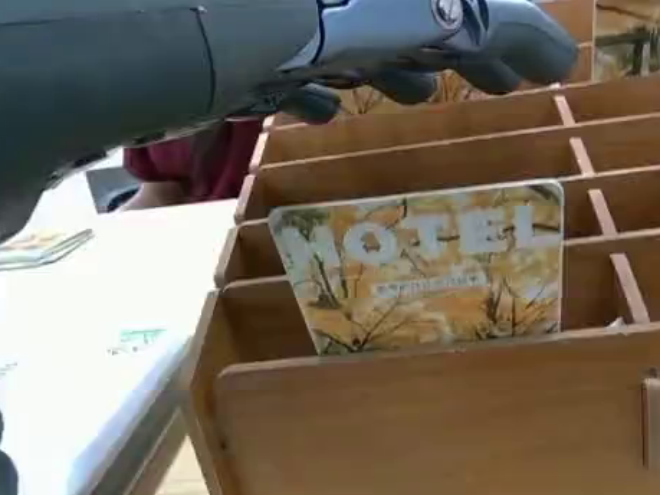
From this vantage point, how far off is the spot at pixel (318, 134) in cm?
about 18.0 cm
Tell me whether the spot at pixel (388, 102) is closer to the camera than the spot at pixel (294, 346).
no
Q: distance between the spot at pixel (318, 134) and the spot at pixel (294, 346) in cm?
about 6.9 cm
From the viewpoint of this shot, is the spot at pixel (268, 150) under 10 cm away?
no
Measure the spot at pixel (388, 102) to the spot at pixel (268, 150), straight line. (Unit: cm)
about 3.7 cm
